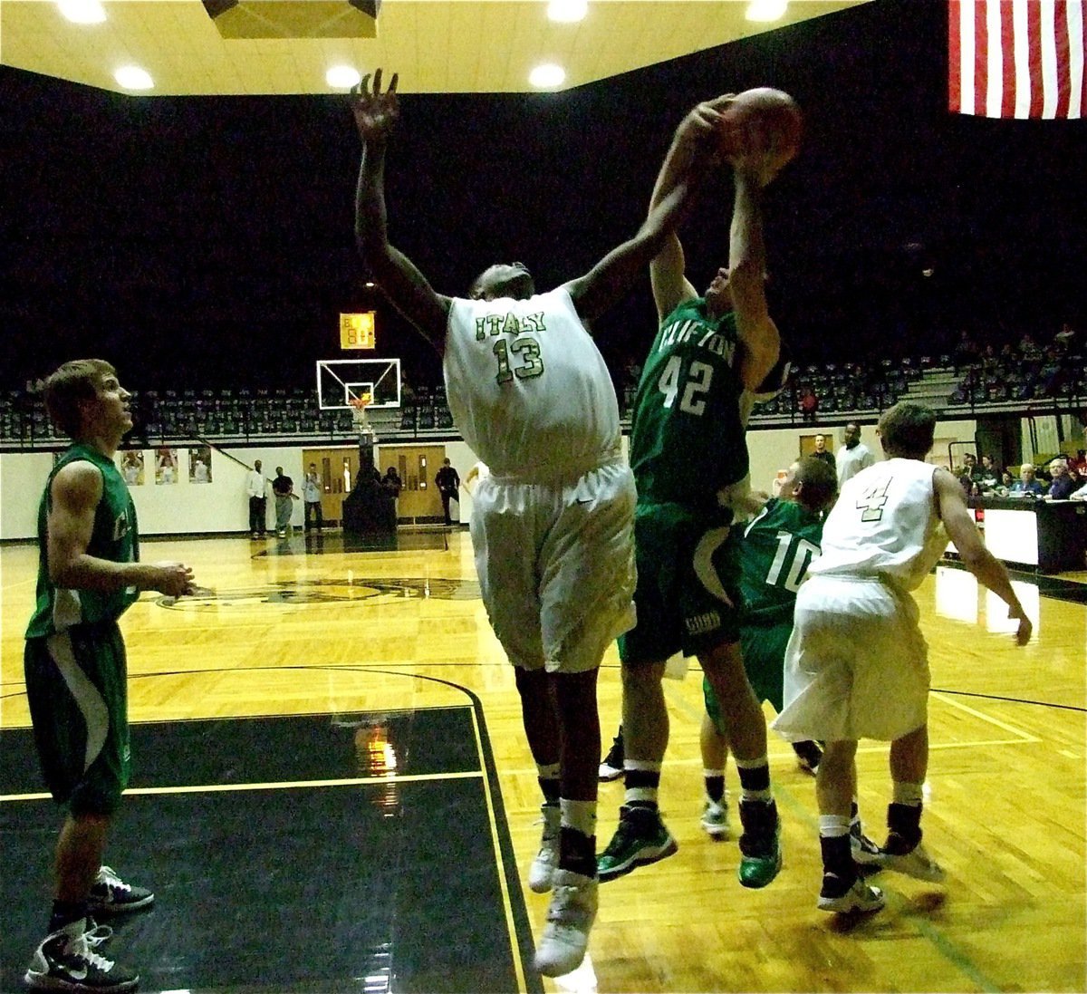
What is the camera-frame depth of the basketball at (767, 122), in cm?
247.5
